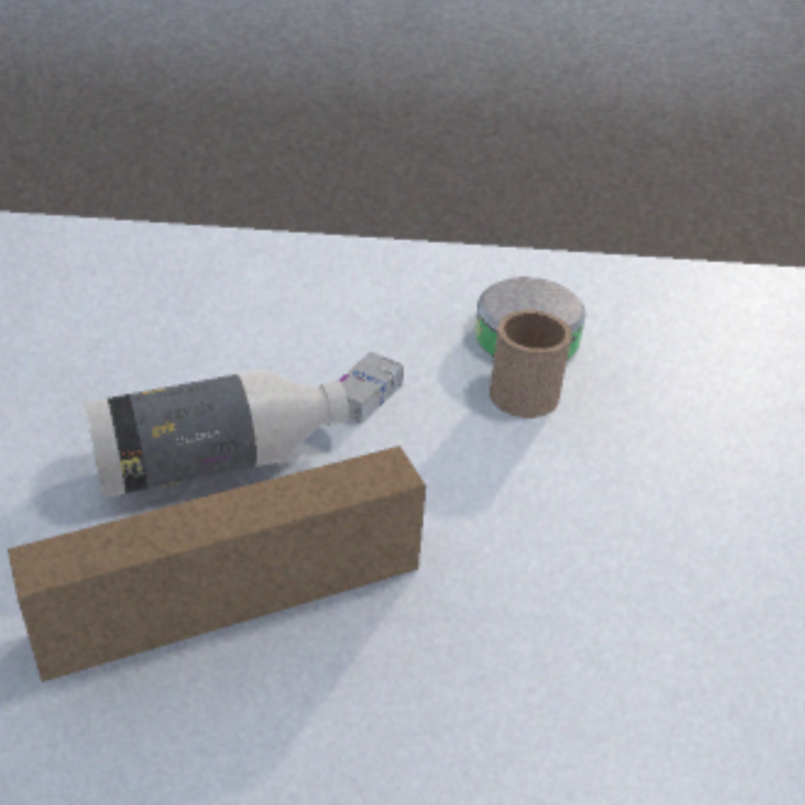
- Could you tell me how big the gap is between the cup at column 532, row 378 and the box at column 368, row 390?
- 6.6 cm
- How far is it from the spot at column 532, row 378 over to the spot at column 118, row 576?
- 34.0 cm
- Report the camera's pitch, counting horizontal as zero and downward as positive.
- 40°
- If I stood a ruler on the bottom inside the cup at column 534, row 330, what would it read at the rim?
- 5.8 cm
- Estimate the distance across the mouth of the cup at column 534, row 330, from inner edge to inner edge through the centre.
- 4.4 cm
